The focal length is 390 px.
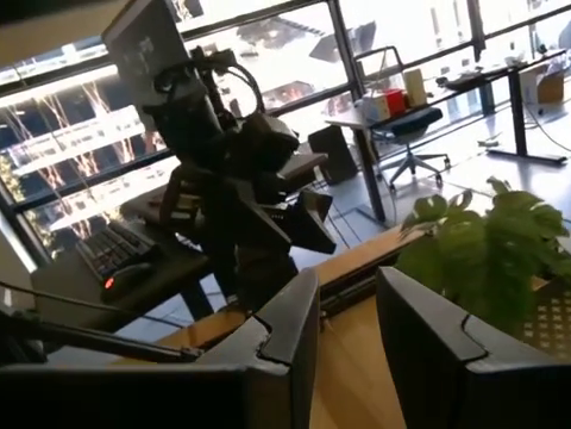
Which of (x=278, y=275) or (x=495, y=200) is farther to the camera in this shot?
(x=278, y=275)

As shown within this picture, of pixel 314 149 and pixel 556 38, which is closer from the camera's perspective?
pixel 314 149

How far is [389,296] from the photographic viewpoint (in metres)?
0.09

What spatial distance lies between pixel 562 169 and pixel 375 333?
2.75 m

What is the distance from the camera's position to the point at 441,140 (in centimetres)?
381.8

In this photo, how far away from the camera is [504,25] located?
3.88 metres

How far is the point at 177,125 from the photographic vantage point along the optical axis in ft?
1.27

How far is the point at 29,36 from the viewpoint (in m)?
2.76

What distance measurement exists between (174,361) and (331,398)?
0.24 m

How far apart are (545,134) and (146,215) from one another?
3455 mm

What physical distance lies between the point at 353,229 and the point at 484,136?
1811 mm

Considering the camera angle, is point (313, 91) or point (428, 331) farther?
point (313, 91)

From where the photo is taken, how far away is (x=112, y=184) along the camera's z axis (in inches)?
130.85

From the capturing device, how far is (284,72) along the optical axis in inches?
140.65

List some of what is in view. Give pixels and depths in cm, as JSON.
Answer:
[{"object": "office chair", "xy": [409, 157], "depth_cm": 335.2}]

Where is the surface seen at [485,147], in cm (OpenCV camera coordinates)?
(183.5, -61.5, 337.2)

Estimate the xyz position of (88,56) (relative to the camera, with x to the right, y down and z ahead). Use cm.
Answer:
(-149.4, -120.2, 304.0)

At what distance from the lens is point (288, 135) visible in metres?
0.38
